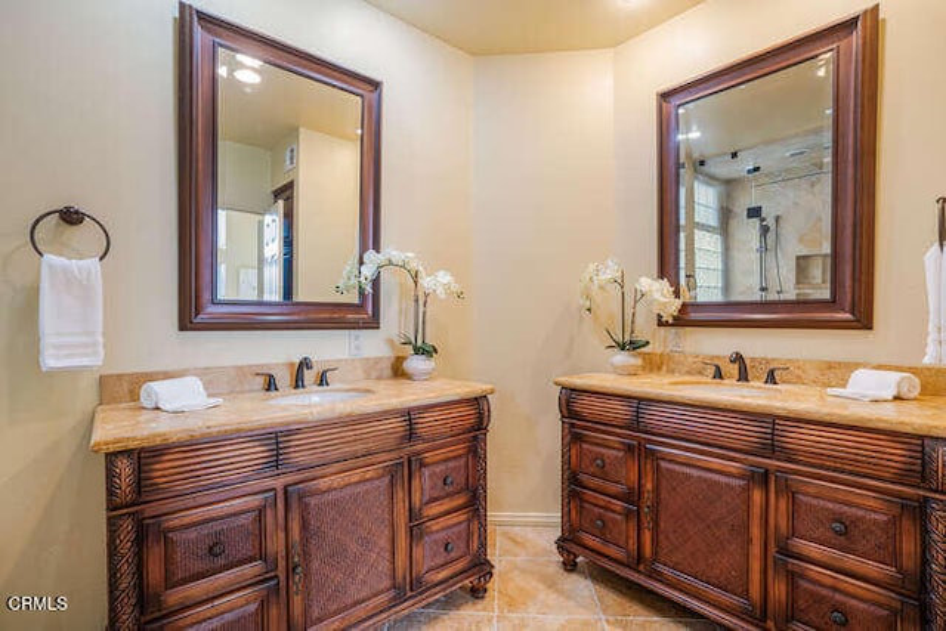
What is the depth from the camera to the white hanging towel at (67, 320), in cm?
143.5
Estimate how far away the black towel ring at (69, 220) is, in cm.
154.0
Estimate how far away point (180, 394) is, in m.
1.51
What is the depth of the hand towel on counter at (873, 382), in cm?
159.4
